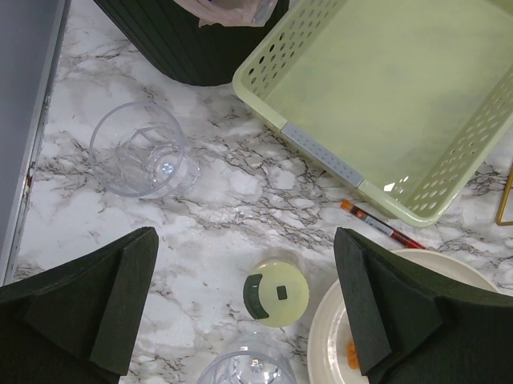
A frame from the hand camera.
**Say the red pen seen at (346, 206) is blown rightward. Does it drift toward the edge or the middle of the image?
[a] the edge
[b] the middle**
[a] the edge

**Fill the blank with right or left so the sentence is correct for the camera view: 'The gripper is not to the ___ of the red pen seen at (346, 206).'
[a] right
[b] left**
[a] right

